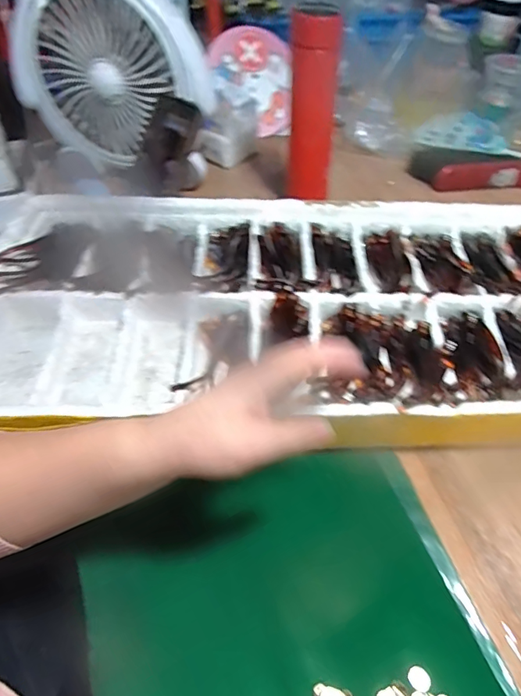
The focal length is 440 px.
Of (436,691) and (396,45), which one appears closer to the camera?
(436,691)

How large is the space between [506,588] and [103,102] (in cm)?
78.7

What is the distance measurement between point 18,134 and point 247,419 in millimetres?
1042

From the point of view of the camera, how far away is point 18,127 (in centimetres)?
106.7

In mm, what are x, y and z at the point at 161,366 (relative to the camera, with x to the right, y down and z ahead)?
(-101, 28, 489)

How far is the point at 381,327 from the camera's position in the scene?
1.595 feet

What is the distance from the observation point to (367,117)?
0.890 m

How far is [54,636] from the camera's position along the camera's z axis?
0.386 metres

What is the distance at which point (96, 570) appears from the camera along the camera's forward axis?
0.342 m

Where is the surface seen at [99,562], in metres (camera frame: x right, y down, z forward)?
(-0.131, 0.178, 0.348)

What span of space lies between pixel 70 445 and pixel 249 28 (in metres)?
0.918

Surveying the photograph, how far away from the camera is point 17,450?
288 millimetres

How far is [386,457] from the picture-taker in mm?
408

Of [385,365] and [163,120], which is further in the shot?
[163,120]

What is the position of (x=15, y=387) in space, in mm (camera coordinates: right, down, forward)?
(-238, 48, 470)

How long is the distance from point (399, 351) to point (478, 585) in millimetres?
243

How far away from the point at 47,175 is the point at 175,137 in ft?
0.922

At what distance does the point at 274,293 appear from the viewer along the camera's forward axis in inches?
20.35

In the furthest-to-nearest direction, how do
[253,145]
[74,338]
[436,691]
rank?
[253,145] > [74,338] > [436,691]

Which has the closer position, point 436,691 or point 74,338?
point 436,691

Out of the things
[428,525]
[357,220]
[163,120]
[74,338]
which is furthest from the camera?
[163,120]

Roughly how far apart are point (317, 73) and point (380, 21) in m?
0.494

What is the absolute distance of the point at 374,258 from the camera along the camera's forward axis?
600 mm
